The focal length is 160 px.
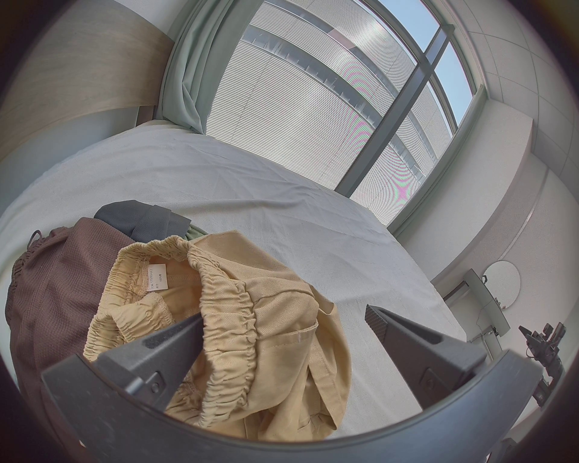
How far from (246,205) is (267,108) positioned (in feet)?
2.793

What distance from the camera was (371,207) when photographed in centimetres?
162.6

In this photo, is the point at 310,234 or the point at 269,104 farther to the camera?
the point at 269,104

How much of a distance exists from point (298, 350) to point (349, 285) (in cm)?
33.0

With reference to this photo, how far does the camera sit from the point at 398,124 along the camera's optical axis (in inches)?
40.15

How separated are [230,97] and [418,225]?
231.5 cm

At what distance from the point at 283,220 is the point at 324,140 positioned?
1.003 m

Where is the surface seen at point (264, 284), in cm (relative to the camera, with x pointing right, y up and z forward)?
(-1.7, -3.5, 10.0)

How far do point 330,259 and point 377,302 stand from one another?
0.183m

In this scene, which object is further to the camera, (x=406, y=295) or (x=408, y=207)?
(x=408, y=207)

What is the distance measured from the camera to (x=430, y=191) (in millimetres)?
1480

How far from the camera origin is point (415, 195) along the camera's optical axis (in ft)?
5.126

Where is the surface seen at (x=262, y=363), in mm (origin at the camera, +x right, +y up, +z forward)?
(-14, -71, 68)

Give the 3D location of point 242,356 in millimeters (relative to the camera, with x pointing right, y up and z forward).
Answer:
(-23, -61, 62)

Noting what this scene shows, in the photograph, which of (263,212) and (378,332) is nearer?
(378,332)

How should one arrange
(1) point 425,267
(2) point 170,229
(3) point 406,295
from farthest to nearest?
(1) point 425,267
(3) point 406,295
(2) point 170,229

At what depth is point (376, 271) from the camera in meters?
0.513

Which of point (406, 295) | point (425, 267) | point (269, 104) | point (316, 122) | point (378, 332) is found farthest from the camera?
point (425, 267)

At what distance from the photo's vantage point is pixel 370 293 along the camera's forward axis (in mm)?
390

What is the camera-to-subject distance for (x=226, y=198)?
1.266ft

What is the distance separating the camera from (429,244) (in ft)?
4.917

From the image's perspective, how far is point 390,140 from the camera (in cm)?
113.7

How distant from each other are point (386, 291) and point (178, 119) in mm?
1238
